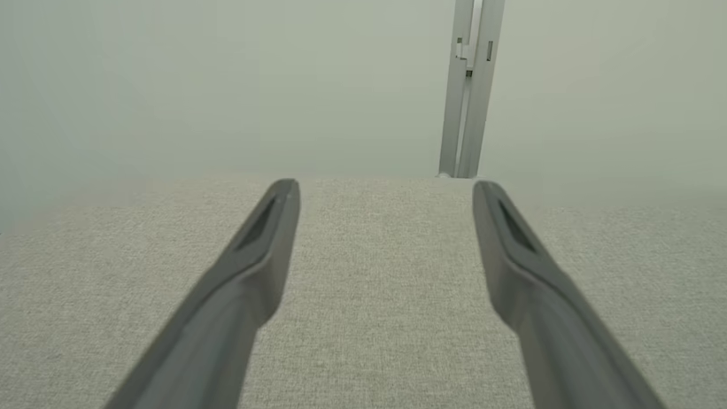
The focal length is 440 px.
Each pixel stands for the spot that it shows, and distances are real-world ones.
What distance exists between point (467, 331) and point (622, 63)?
68.9cm

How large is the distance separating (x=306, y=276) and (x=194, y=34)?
0.594 m

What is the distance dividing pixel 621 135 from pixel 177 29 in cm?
85.1

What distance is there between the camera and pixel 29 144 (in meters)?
0.854

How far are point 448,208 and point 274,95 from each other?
1.569 ft

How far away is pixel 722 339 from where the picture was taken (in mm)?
295

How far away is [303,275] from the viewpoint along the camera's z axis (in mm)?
349

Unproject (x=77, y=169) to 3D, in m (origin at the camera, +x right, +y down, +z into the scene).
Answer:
(-0.580, -0.072, 0.877)

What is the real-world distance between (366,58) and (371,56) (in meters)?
0.011

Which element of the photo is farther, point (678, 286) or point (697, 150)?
point (697, 150)

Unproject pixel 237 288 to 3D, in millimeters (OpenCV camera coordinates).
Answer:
(-21, 14, 74)

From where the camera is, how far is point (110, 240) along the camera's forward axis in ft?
1.303

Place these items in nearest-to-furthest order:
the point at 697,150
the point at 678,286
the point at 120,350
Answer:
the point at 120,350
the point at 678,286
the point at 697,150

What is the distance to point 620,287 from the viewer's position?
34.0 cm

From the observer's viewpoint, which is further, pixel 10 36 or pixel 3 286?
pixel 10 36

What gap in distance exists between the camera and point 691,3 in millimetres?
694

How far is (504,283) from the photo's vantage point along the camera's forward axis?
85 millimetres

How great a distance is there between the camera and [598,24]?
71.5cm

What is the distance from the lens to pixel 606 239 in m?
0.401

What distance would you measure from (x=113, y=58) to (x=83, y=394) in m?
0.699

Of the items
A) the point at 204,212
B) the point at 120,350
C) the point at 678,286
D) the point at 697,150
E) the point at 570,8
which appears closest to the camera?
the point at 120,350

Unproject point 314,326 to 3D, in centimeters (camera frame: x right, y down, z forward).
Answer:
(-3.2, 8.3, 30.4)

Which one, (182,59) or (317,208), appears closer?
(317,208)
